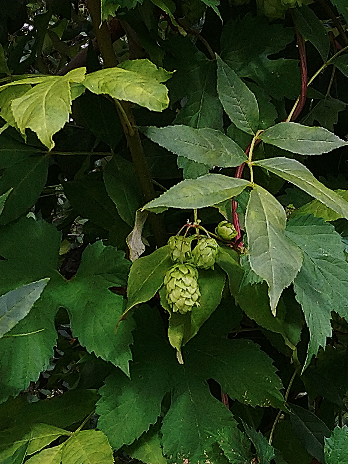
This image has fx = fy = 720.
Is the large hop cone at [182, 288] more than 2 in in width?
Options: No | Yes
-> No
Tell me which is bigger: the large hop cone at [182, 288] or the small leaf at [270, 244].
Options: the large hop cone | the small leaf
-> the small leaf
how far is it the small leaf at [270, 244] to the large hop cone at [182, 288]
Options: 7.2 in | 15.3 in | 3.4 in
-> 3.4 in
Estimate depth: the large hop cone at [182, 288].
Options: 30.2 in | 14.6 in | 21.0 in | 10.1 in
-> 21.0 in
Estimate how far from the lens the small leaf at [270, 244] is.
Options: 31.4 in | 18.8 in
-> 18.8 in
